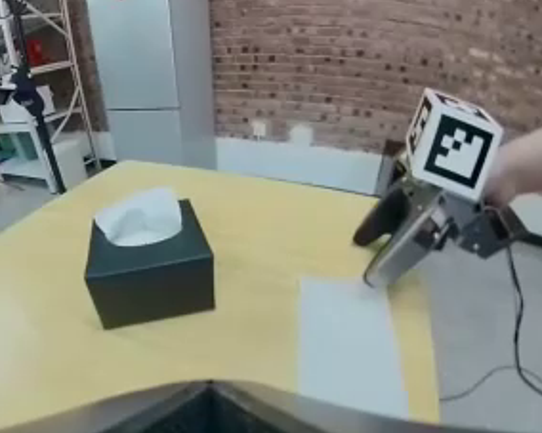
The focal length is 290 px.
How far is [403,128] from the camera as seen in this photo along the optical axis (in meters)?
1.753

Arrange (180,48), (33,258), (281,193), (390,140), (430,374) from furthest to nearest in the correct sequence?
(390,140) > (180,48) > (281,193) > (33,258) > (430,374)

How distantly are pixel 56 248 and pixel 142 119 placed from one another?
1382 mm

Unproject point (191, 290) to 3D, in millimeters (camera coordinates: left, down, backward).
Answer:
(71, 68, -250)

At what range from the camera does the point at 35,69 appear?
158.4cm

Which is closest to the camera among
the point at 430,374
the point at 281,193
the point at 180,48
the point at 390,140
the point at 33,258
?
the point at 430,374

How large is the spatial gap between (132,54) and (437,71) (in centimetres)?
168.6

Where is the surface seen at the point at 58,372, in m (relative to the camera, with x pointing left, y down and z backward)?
(0.179, 0.138, -0.184)

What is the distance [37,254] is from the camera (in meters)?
0.309

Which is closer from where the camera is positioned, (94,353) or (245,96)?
(94,353)

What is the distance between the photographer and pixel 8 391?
15.4 centimetres

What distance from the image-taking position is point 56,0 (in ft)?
5.543

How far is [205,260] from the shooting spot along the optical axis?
0.783 ft

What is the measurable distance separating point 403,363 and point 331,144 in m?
1.801

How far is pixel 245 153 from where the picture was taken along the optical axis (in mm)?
2078

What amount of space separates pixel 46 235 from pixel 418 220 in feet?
1.583

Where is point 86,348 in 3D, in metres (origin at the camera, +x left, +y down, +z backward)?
(0.165, 0.122, -0.212)

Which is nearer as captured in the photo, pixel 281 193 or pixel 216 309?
pixel 216 309

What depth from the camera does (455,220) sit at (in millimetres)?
264

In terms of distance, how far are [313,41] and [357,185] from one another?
3.143 ft

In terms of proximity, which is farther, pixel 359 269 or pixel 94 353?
pixel 359 269

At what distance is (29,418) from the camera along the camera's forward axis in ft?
0.469

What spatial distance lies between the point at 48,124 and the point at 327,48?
2.488m
